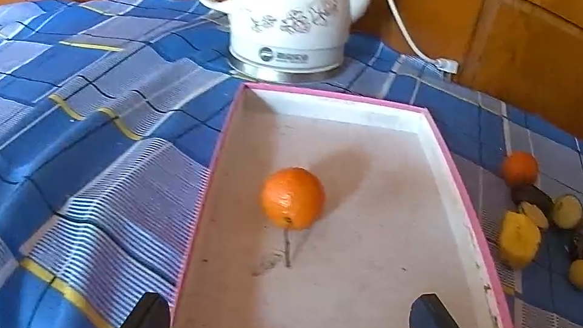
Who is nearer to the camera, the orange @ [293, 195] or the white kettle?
the orange
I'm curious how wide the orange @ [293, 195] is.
1.6 inches
